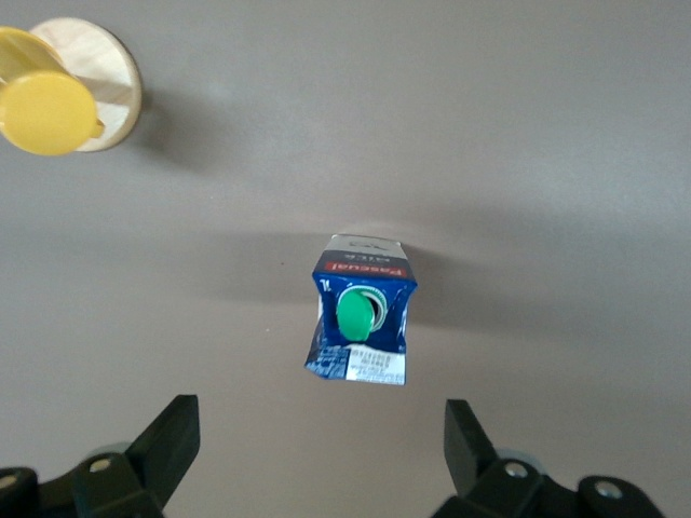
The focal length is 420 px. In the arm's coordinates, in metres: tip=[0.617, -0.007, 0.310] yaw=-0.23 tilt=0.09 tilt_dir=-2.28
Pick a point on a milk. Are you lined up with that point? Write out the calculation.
Milk: at (362, 317)
Going straight down, the gripper lands at: (339, 331)
Gap right in the picture ≈ 0.015 m
Gap up in the picture ≈ 0.010 m
Picture right, in the arm's axes = (cos(yaw), sin(yaw)) = (cos(-0.23), sin(-0.23)) = (0.974, -0.228)
Picture up, in the arm's axes = (-sin(yaw), cos(yaw)) = (0.228, 0.974)
Move = gap right × picture right + gap up × picture up = 0.015 × (0.974, -0.228) + 0.010 × (0.228, 0.974) = (0.017, 0.006) m
Target = tip + move = (0.617, -0.007) + (0.017, 0.006) = (0.634, -0.001) m
Distance to move = √(0.017² + 0.006²) = 0.018 m
Lined up (within 0.02 m)? 0.018 < 0.02, so yes
